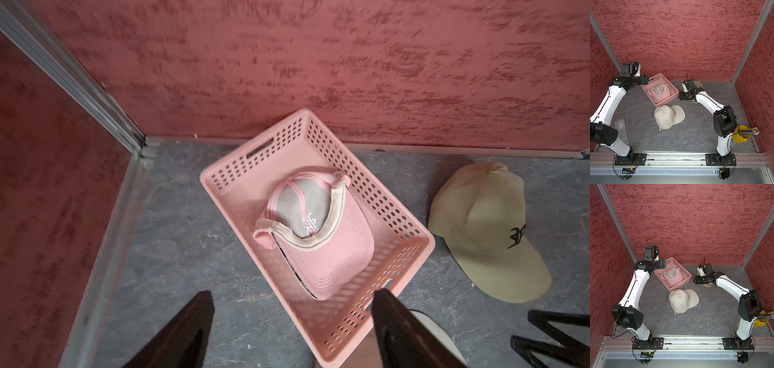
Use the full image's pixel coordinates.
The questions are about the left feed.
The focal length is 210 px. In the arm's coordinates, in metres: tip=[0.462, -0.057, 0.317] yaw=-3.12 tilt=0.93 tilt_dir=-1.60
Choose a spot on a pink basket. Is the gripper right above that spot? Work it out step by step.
Pink basket: pixel (428, 242)
Spot straight below the gripper: (281, 295)
Gap right in the picture ≈ 0.240 m
Gap up in the picture ≈ 0.072 m
Picture right, in the arm's axes = (cos(yaw), sin(yaw)) = (cos(-3.12), sin(-3.12)) = (-1.000, -0.022)
Picture up, in the arm's axes = (-sin(yaw), cos(yaw)) = (0.022, -1.000)
Move = gap right × picture right + gap up × picture up = 0.240 × (-1.000, -0.022) + 0.072 × (0.022, -1.000) = (-0.238, -0.077) m
New position = tip + move = (0.462, -0.057) + (-0.238, -0.077) = (0.224, -0.134) m
Distance to move = √((-0.238)² + (-0.077)²) = 0.250 m
Lined up (within 0.02 m)? 0.250 ≥ 0.02, so no
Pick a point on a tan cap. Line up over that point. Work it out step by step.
Tan cap: pixel (479, 229)
Spot straight below the gripper: (281, 295)
Gap right in the picture ≈ 0.358 m
Gap up in the picture ≈ 0.099 m
Picture right, in the arm's axes = (cos(yaw), sin(yaw)) = (cos(-3.12), sin(-3.12)) = (-1.000, -0.022)
Picture up, in the arm's axes = (-sin(yaw), cos(yaw)) = (0.022, -1.000)
Move = gap right × picture right + gap up × picture up = 0.358 × (-1.000, -0.022) + 0.099 × (0.022, -1.000) = (-0.356, -0.107) m
New position = tip + move = (0.462, -0.057) + (-0.356, -0.107) = (0.106, -0.164) m
Distance to move = √((-0.356)² + (-0.107)²) = 0.372 m
Lined up already (within 0.02 m)? 0.372 ≥ 0.02, so no
